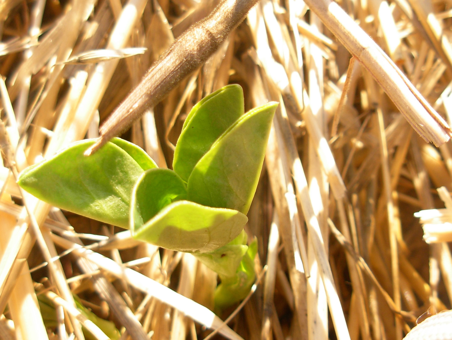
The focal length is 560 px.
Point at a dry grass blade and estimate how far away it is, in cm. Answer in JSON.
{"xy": [103, 55], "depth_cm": 13.8}
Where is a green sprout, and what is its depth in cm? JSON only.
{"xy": [176, 193], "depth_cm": 10.8}
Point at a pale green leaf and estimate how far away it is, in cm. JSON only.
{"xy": [184, 224], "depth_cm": 9.6}
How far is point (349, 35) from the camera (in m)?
0.11
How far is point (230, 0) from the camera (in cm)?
10.7
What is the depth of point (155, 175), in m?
0.10
